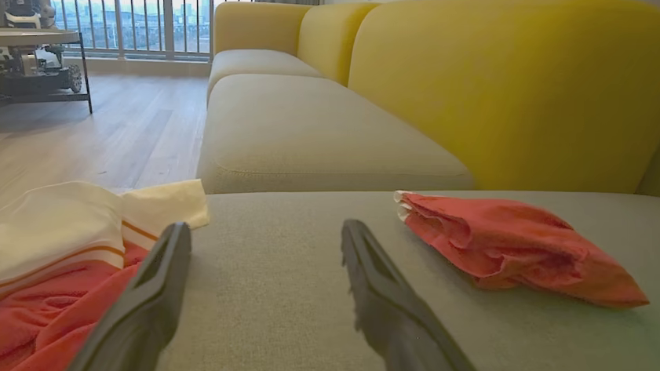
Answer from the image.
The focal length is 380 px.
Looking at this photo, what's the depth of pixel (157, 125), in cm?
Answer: Roughly 202.9 centimetres.
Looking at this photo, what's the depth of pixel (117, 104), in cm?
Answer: About 237.0 centimetres.
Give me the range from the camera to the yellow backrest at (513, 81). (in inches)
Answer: 32.0 inches, roughly.
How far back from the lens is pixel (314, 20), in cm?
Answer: Roughly 238.8 centimetres from the viewpoint.
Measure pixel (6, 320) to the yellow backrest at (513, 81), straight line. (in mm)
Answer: Estimated: 871 millimetres.
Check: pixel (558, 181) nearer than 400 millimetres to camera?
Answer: no
